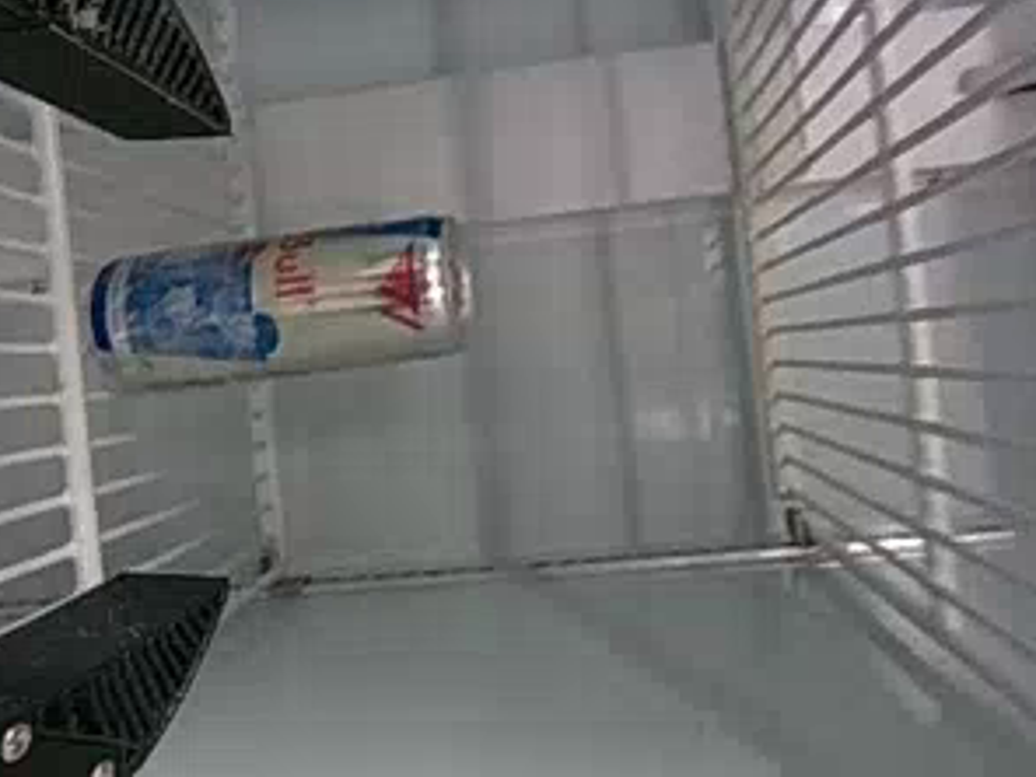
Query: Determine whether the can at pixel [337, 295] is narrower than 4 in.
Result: Yes
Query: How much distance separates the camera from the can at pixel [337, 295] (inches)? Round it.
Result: Approx. 10 in
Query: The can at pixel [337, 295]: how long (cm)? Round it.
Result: Approx. 14 cm
